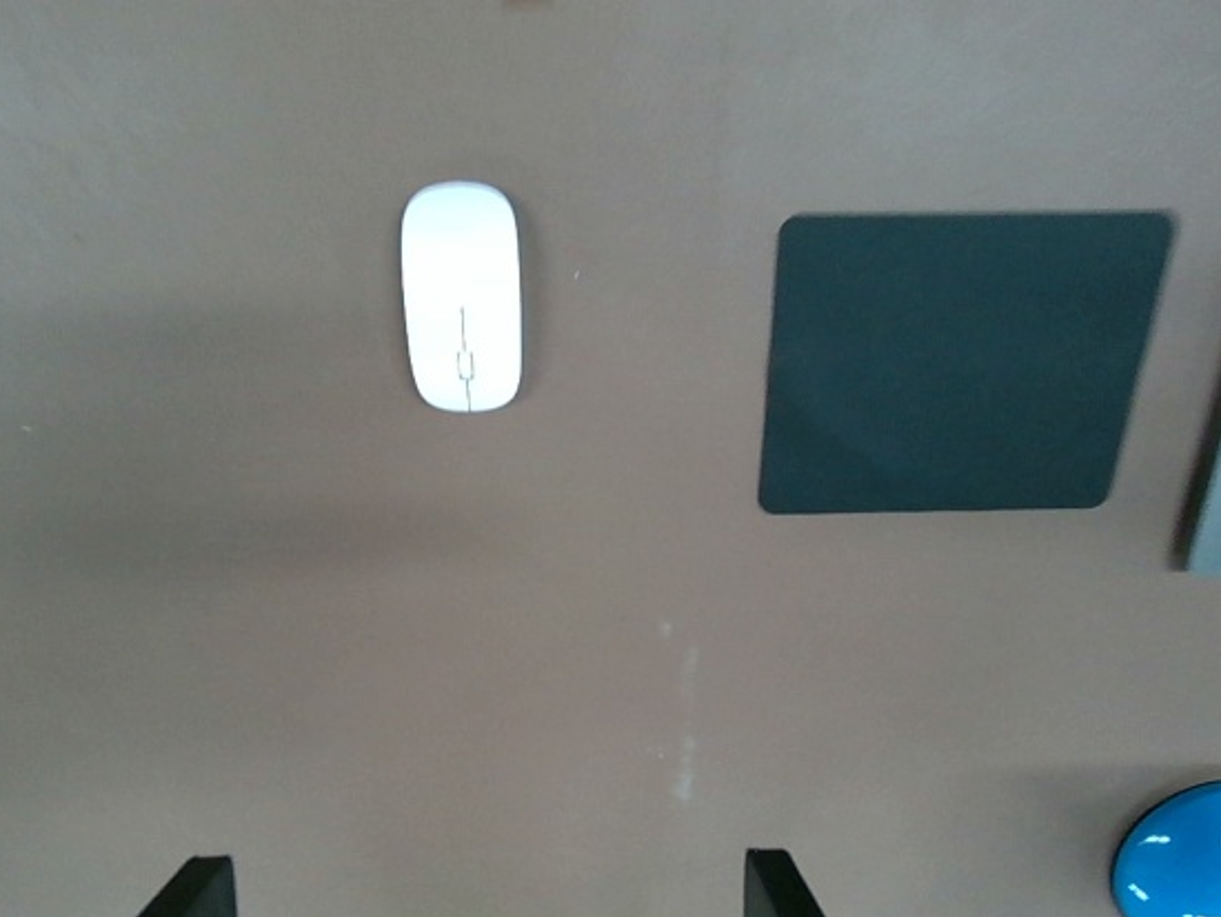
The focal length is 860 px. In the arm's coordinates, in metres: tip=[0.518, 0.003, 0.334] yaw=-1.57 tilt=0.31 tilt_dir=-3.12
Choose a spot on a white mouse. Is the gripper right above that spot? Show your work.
White mouse: pixel (460, 223)
Where the gripper would land: (521, 421)
Offset right in the picture ≈ -0.026 m
Offset up in the picture ≈ 0.103 m
Picture right, in the arm's axes = (cos(yaw), sin(yaw)) = (cos(-1.57), sin(-1.57)) = (0.001, -1.000)
Picture up, in the arm's axes = (-sin(yaw), cos(yaw)) = (1.000, 0.001)
Move = offset right × picture right + offset up × picture up = -0.026 × (0.001, -1.000) + 0.103 × (1.000, 0.001) = (0.103, 0.026) m
Target = tip + move = (0.518, 0.003) + (0.103, 0.026) = (0.621, 0.029) m
Distance to move = √(0.103² + 0.026²) = 0.106 m
Lined up (within 0.02 m)? 0.106 ≥ 0.02, so no
